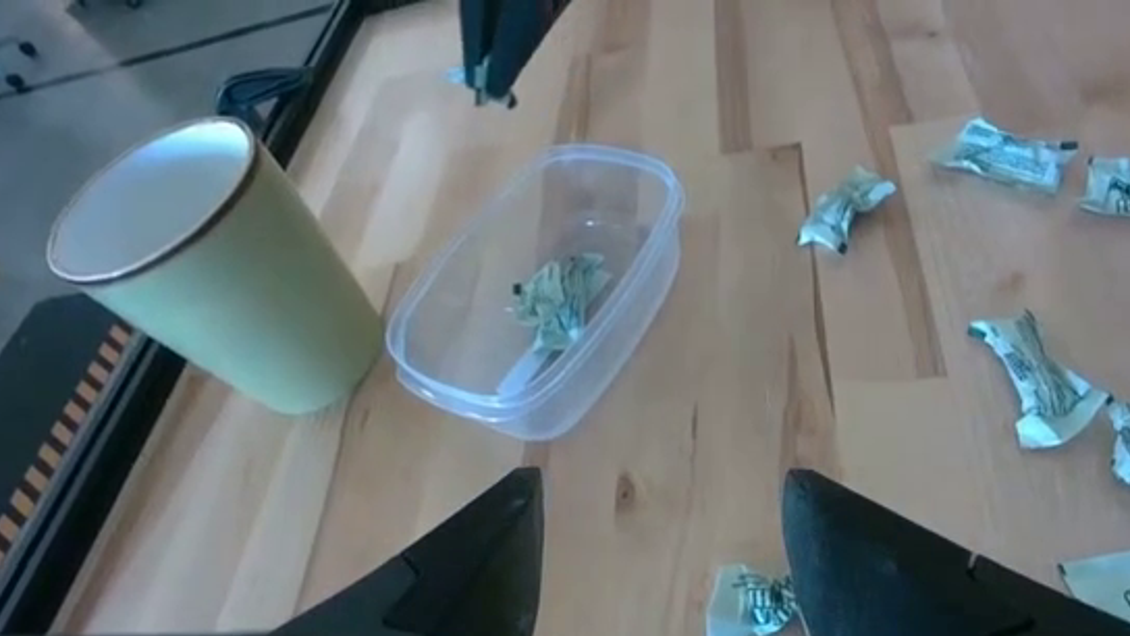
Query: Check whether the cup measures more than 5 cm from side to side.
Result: Yes
